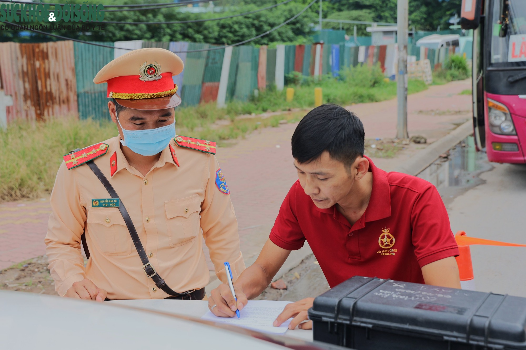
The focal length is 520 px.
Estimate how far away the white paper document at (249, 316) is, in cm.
194.3
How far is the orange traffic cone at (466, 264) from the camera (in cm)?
219.3
